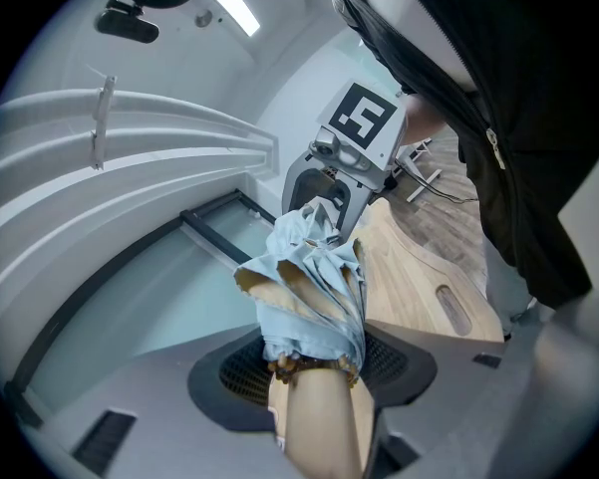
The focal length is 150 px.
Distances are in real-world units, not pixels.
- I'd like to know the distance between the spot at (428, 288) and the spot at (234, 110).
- 136.2 inches
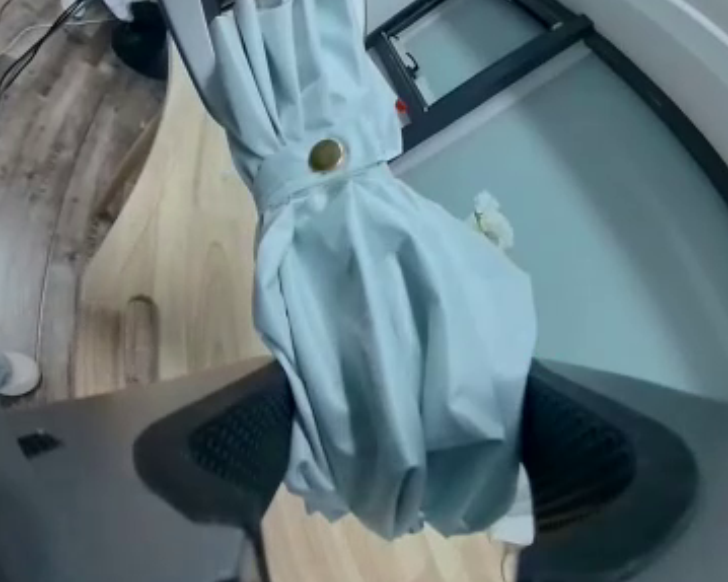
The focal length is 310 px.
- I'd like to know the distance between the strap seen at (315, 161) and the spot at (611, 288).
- 45.3 inches
